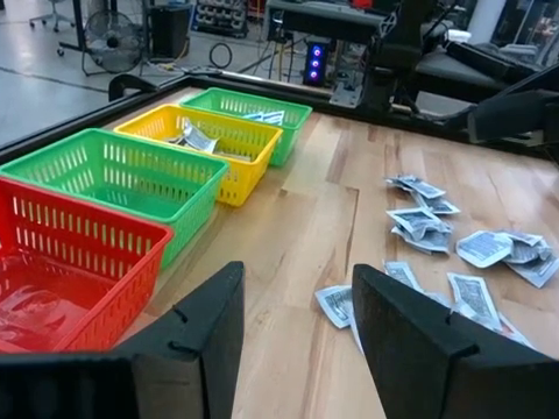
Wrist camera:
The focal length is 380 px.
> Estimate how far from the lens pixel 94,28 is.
The camera is 346.3 centimeters from pixel 94,28.
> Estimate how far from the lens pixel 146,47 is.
The camera is 386.4 centimeters from pixel 146,47.
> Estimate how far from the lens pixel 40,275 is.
The camera is 27.1 centimeters from pixel 40,275.
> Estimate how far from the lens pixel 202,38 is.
The camera is 524.3 centimeters from pixel 202,38.
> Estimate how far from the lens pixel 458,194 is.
The camera is 50.1 centimeters from pixel 458,194.
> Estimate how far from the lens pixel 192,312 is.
The camera is 7.2 centimeters from pixel 192,312.
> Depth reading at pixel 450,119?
Close to 70.5 centimeters.
